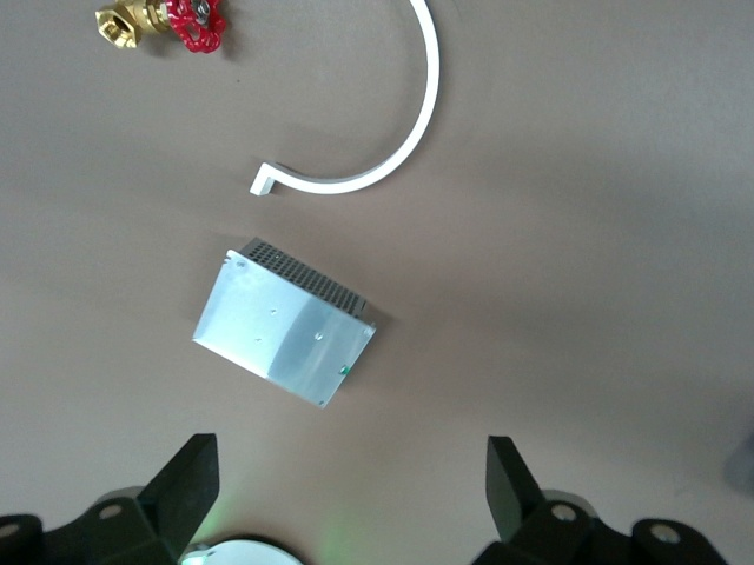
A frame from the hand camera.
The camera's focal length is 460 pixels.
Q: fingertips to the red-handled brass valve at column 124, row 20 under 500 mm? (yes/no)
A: Yes.
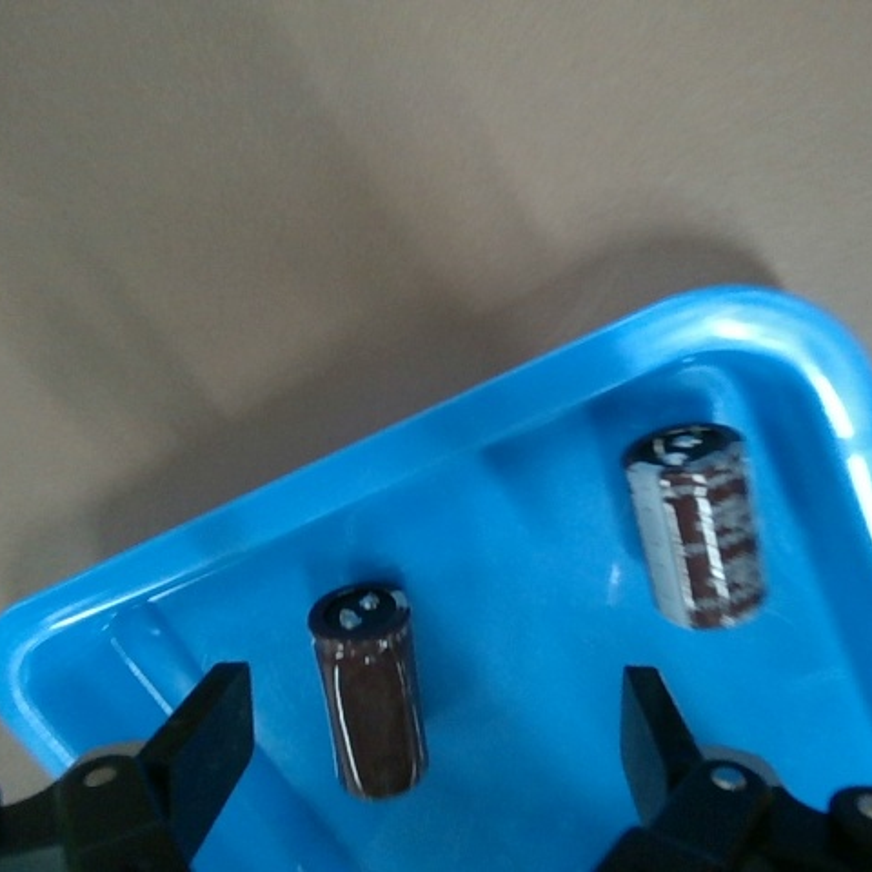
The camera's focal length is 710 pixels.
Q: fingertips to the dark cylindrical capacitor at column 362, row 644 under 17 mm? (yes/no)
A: No.
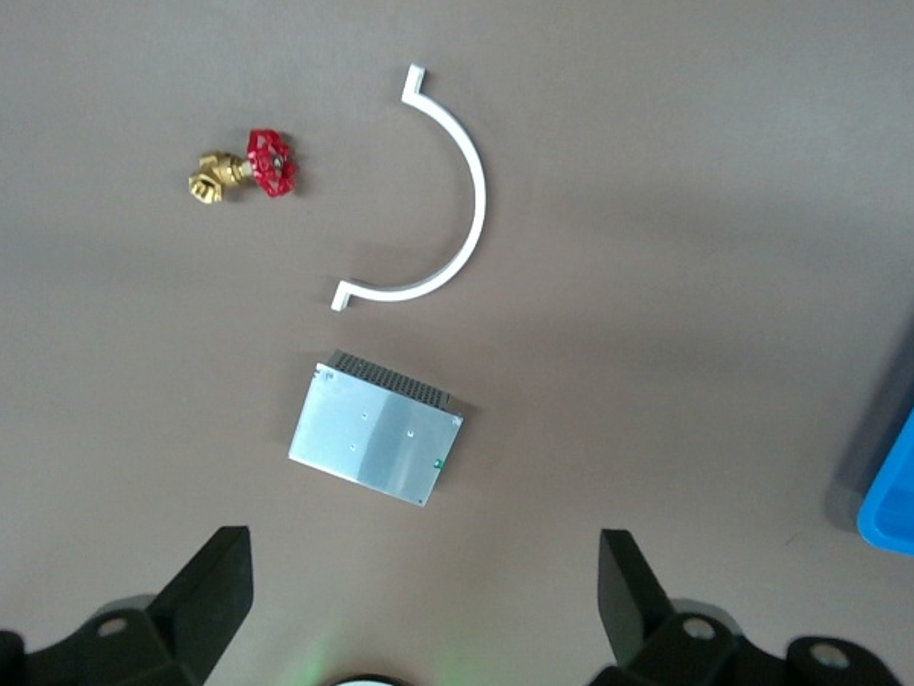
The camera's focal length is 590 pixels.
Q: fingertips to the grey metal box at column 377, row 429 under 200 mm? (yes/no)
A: No.
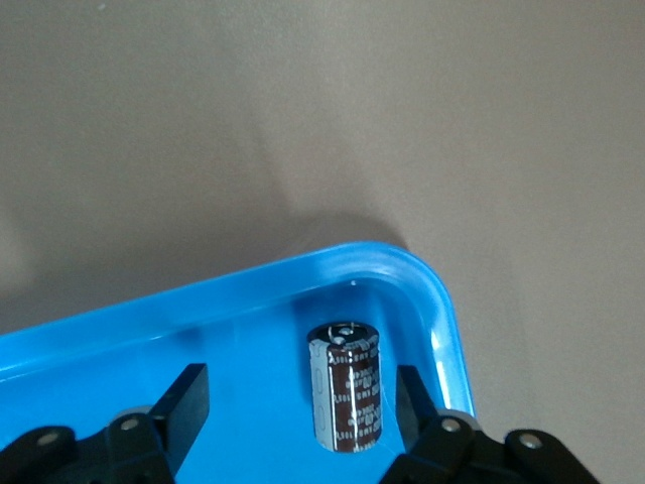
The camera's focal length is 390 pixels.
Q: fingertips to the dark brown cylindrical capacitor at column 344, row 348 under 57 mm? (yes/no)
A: Yes.
